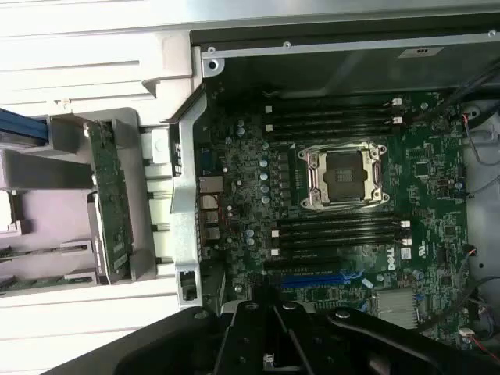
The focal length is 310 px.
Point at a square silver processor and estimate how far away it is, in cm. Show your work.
Position in the image: (344, 179)
Edges: (308, 178), (380, 174)
Size in pixels = sqrt((380 - 308)**2 + (178 - 174)**2) = 72 px
Physical size ~ 8.4 cm
Distance = focal length * physical size / size in pixels = 310 * 8.4 / 72 = 36.2 cm
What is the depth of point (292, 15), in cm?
36.5
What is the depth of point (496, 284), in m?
0.354
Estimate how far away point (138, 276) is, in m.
0.340
